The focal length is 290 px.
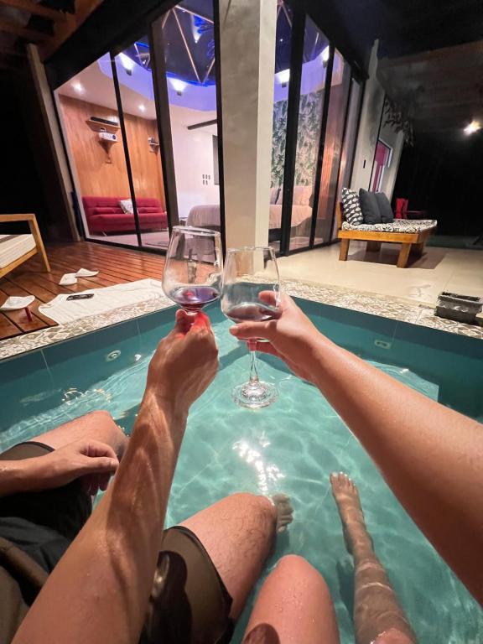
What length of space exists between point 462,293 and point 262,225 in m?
2.31

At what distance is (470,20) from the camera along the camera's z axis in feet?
16.9

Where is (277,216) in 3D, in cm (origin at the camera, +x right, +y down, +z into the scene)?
(63, -185, 506)

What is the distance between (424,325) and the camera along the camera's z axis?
2.14m

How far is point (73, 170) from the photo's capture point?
5816mm

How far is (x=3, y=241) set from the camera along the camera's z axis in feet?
10.1

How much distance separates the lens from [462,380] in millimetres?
1753

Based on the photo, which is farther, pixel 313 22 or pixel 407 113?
pixel 407 113

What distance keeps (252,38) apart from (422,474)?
158 inches

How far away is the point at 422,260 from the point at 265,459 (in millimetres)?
4821

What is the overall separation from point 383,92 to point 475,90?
8.62ft

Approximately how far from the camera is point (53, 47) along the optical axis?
4.89m

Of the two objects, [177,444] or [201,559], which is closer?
[177,444]

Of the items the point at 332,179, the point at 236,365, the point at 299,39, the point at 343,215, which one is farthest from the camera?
the point at 332,179

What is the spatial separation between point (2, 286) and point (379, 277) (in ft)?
14.3

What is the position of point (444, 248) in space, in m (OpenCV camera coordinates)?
(4.36, -1.58, 6.19)

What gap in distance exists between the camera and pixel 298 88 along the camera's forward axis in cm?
378

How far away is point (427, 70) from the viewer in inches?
263

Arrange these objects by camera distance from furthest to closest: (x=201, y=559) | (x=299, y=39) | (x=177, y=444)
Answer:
(x=299, y=39), (x=201, y=559), (x=177, y=444)

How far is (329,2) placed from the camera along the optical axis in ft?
13.8

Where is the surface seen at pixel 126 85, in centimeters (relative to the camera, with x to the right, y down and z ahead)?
(-265, -545, 661)

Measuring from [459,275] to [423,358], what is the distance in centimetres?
254
